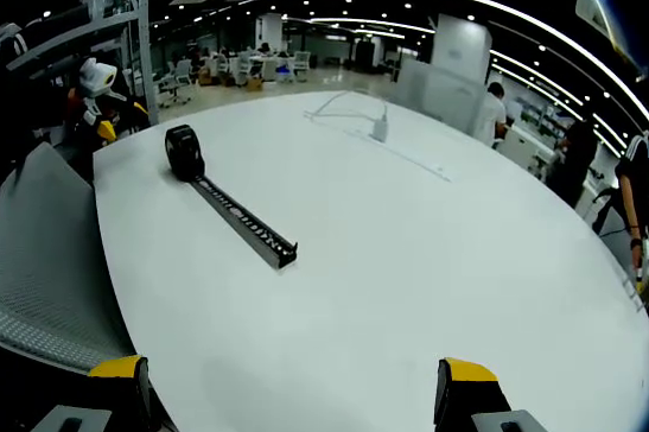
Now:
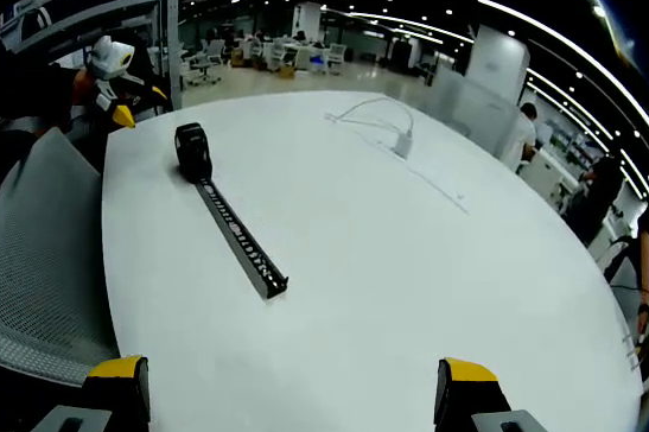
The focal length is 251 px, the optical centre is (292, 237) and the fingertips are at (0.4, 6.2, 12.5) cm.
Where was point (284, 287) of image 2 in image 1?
[294, 255]
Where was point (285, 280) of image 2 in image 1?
[294, 248]
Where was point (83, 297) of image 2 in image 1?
[87, 289]
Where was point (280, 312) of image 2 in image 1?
[291, 281]
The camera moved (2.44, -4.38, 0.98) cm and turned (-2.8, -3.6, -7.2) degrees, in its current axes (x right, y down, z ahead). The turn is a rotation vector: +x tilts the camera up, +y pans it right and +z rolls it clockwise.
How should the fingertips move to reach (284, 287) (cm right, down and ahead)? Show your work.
In image 1: (294, 255)
Lens distortion: small
Without the rotation = (294, 255) rotated by (2.8, 3.6, 7.2) degrees = (308, 244)
Disparity in y = 244 - 287 = -43 px
Pixels from centre = 244 - 237 = 7 px
Depth = (focal length · move down - pixels from centre · move ahead) / disparity = (251 · (-4.38) - 7 · 0.98) / (-43) = (-1099.38 - 6.86) / (-43) = -1106.24 / (-43) = 25.7 cm
Right of the camera = (x - centre x) · depth / focal length = (284 - 292) · 25.7 / 251 = -0.8 cm
Down from the camera = (y - centre y) · depth / focal length = (287 - 237) · 25.7 / 251 = 5.1 cm
From the fingertips = (right, down, depth) - fingertips = (-0.8, 5.1, 25.7) - (0.4, 6.2, 12.5) = (-1.2, -1.1, 13.2) cm
If I closed now, would that point be between the fingertips? no
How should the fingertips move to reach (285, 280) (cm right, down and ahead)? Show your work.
In image 1: (294, 248)
Lens distortion: small
Without the rotation = (294, 248) rotated by (2.8, 3.6, 7.2) degrees = (309, 237)
Disparity in y = 237 - 280 = -43 px
Pixels from centre = 237 - 237 = 0 px
Depth = (focal length · move down - pixels from centre · move ahead) / disparity = (251 · (-4.38) - 0 · 0.98) / (-43) = (-1099.38 - 0) / (-43) = -1099.38 / (-43) = 25.6 cm
Right of the camera = (x - centre x) · depth / focal length = (285 - 292) · 25.6 / 251 = -0.7 cm
Down from the camera = (y - centre y) · depth / focal length = (280 - 237) · 25.6 / 251 = 4.4 cm
From the fingertips = (right, down, depth) - fingertips = (-0.7, 4.4, 25.6) - (0.4, 6.2, 12.5) = (-1.1, -1.8, 13.1) cm
If I closed now, would that point be between the fingertips? no
